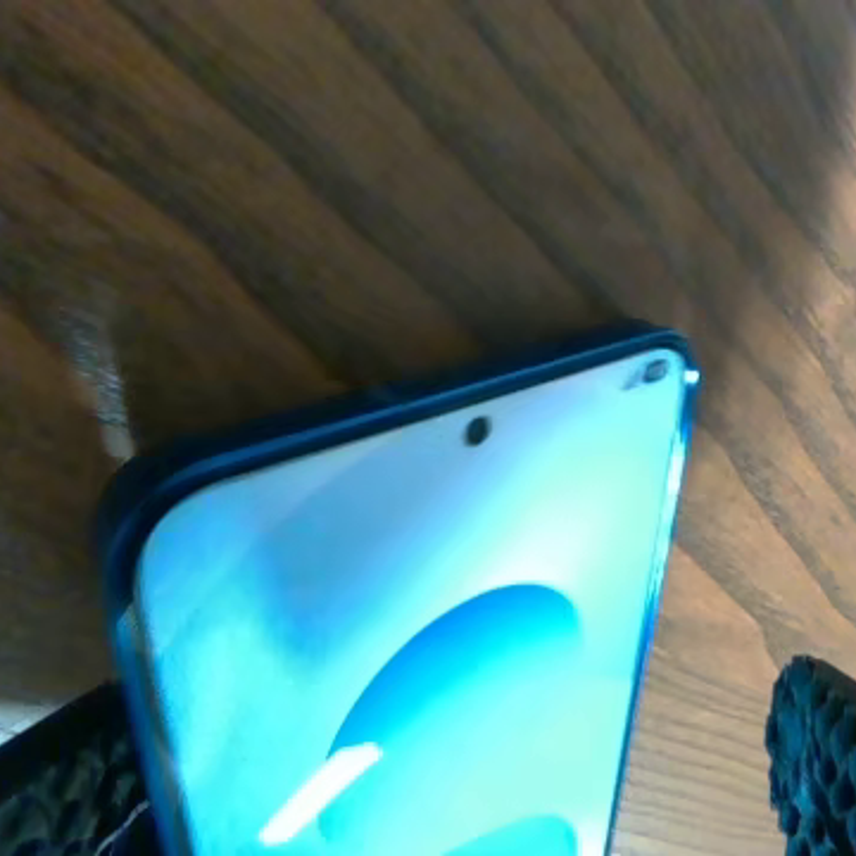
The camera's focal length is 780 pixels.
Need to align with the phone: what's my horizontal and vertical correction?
About 0.4 inches left and 0.9 inches up.
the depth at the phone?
It's roughly 3.3 inches from the lens.
